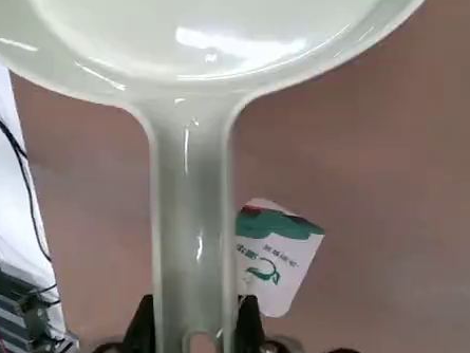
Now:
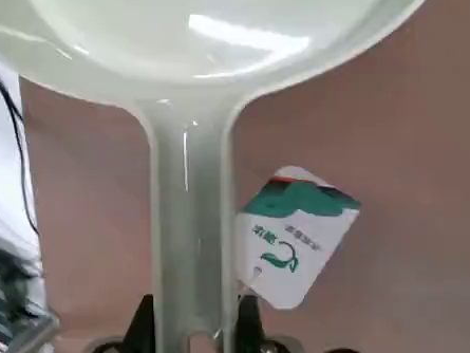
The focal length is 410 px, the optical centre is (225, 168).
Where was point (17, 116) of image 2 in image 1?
[20, 152]
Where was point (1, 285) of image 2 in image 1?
[21, 313]
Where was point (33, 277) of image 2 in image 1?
[51, 304]
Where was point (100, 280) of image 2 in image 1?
[114, 302]
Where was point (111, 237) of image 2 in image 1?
[119, 260]
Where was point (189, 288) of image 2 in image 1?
moved
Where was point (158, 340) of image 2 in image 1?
on the gripper
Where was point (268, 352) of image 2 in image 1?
on the gripper
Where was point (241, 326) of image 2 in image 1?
on the gripper
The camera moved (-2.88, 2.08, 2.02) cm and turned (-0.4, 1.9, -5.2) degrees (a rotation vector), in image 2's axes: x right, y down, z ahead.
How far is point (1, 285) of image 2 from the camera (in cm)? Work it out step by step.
In image 1: (21, 313)
Lens distortion: small
Without the rotation = (21, 313) rotated by (0.4, -1.9, 5.2) degrees = (-8, 292)
Shift in x = -8 − 1 = -9 px, too small to triangulate
Depth ≈ 81.8 cm
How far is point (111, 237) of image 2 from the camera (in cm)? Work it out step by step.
In image 1: (119, 260)
Lens distortion: small
Without the rotation = (119, 260) rotated by (0.4, -1.9, 5.2) degrees = (97, 247)
Shift in x = 97 − 111 = -14 px
Pixels from centre = 97 − 225 = -128 px
Depth = (focal length × move right − pixels from centre × move ahead) / shift = (410 × (-2.88) − (-128) × 2.02) / (-14) = (-1180.8 − (-258.56)) / (-14) = -922.24 / (-14) = 65.9 cm
